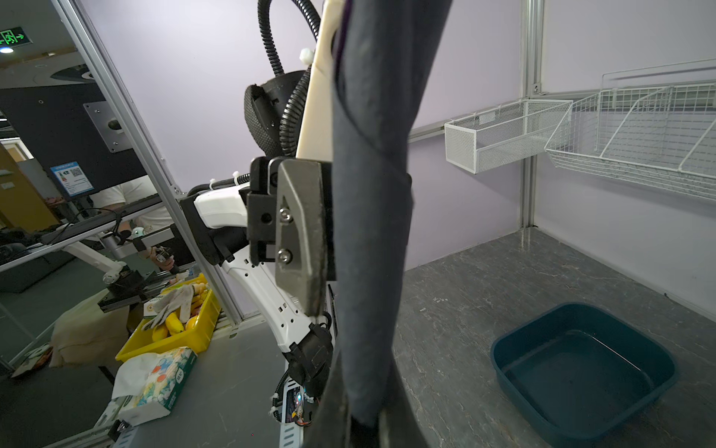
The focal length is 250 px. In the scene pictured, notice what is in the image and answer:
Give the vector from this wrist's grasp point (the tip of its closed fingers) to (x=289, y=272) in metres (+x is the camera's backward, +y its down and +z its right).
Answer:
(-0.035, -0.023, -0.036)

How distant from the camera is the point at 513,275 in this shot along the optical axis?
0.690 meters

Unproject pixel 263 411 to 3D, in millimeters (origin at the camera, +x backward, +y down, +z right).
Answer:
(-526, 385, -206)

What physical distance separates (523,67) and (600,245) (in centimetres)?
50.8

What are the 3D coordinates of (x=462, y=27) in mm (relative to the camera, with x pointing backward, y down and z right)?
(-658, -461, 264)

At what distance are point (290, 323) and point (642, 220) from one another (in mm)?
796

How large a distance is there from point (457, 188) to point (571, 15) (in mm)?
466

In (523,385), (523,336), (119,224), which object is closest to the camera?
(523,385)

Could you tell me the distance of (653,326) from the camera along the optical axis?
1.606ft

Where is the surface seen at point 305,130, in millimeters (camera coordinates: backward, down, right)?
(-140, -44, -31)

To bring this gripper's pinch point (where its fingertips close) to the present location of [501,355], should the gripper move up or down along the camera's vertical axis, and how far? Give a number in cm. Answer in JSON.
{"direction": "down", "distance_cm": 19.6}

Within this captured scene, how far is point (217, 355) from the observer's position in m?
0.685

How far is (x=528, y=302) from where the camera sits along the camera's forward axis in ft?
1.988

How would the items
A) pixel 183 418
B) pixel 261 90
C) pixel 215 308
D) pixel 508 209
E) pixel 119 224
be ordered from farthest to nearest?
pixel 508 209
pixel 215 308
pixel 119 224
pixel 183 418
pixel 261 90

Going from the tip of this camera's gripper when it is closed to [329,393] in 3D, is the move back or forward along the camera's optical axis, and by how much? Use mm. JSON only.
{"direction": "back", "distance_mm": 29}

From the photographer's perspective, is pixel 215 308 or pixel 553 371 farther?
pixel 215 308

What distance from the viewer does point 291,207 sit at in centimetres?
11.7

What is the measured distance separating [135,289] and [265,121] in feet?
4.252

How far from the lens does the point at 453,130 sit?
67.0cm

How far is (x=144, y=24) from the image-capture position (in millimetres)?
531

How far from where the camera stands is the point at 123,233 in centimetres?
68.9

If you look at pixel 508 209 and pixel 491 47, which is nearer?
pixel 491 47

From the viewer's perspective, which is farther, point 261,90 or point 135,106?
point 135,106

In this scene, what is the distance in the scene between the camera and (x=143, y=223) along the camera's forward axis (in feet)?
2.314

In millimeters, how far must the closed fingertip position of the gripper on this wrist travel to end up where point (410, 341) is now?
558

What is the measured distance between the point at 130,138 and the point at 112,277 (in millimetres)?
817

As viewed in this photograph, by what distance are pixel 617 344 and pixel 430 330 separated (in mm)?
335
